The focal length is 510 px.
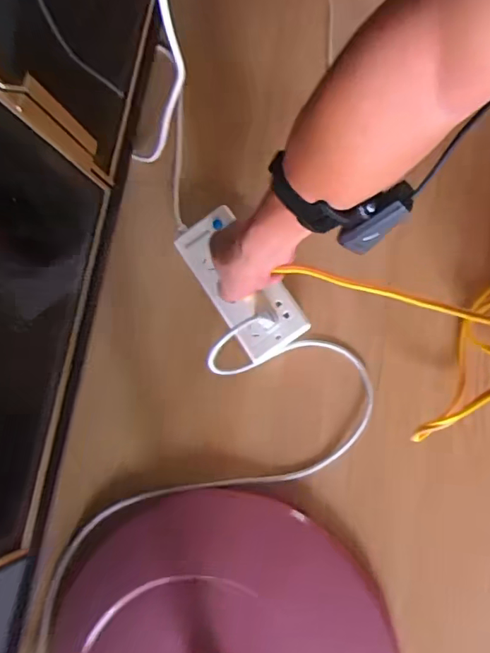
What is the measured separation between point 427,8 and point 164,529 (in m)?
0.559

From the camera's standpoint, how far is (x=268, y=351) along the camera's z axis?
1.957 ft

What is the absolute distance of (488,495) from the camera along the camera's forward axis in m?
0.577

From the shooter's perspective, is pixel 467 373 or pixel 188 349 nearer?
pixel 467 373

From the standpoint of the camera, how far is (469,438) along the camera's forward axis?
59.7cm

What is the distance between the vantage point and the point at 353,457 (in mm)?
614

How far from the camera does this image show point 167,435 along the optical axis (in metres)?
0.684

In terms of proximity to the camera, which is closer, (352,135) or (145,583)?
(352,135)

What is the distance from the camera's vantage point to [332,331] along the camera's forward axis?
0.619 m

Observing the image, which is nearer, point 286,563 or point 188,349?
point 286,563

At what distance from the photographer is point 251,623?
1.851 ft

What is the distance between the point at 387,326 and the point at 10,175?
477 millimetres

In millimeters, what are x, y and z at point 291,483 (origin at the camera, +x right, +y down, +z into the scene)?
(55, 182, 607)

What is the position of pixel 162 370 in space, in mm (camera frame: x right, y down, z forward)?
(-113, 60, 711)

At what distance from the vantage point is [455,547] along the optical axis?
0.566 meters

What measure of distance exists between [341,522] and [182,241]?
1.250 ft

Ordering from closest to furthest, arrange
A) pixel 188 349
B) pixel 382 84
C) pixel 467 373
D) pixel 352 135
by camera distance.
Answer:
1. pixel 382 84
2. pixel 352 135
3. pixel 467 373
4. pixel 188 349

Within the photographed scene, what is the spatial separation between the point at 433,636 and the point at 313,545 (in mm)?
210

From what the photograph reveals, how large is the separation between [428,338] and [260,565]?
1.048 ft

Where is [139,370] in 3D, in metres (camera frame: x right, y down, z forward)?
(-0.142, 0.059, 0.704)

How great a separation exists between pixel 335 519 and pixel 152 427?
258 millimetres

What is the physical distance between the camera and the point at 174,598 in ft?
1.876

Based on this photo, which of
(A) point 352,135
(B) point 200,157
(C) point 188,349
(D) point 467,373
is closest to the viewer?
(A) point 352,135
